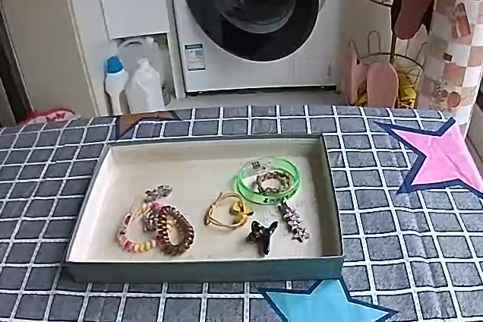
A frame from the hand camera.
> Move the blue star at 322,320, not the camera: which way, horizontally, gets it centred in the image?
a: left b: right
a: left
> Image-space vertical direction needed to move the blue star onto the shallow tray at 200,166: up or down?
a: up b: down
a: up
> Is the shallow tray at 200,166 too wide for a 20 centimetres grip?
a: No b: Yes
b: Yes
